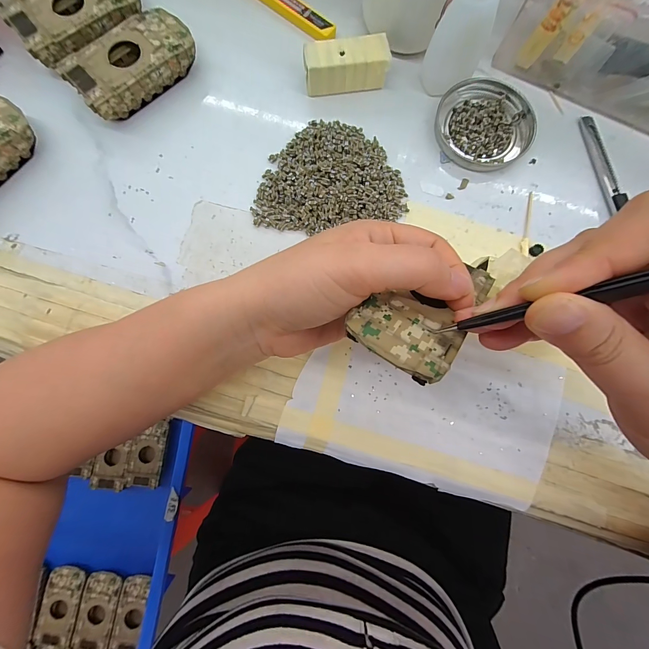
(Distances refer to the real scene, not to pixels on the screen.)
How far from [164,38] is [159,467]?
50.6cm

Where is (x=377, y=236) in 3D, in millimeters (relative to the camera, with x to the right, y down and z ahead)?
(28, -47, 164)

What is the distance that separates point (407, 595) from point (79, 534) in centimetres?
47.9

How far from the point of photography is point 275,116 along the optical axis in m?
0.26

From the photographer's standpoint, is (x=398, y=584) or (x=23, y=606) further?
(x=398, y=584)

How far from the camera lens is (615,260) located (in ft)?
0.32

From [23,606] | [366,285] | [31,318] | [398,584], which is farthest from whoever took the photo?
[398,584]

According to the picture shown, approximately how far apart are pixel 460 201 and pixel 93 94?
28.9 centimetres

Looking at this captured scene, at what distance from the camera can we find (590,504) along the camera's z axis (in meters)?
0.22

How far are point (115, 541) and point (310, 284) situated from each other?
550mm

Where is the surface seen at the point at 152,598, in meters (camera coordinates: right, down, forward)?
(-0.220, 0.352, 0.397)

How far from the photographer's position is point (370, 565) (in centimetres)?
28.4

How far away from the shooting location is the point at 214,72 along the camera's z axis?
26.4cm

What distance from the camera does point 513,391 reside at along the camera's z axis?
0.744 ft

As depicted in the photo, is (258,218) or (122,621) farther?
(122,621)

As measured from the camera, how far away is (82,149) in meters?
0.25

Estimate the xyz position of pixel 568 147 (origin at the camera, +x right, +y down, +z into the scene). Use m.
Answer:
(0.206, -0.149, 0.261)

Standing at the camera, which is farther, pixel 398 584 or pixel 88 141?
pixel 398 584

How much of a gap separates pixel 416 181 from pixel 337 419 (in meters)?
0.20

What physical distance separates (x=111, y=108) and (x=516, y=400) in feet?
1.23

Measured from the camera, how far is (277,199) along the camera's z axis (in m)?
0.24

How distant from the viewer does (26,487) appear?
0.18 metres

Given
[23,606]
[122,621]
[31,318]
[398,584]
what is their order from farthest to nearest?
1. [122,621]
2. [398,584]
3. [31,318]
4. [23,606]
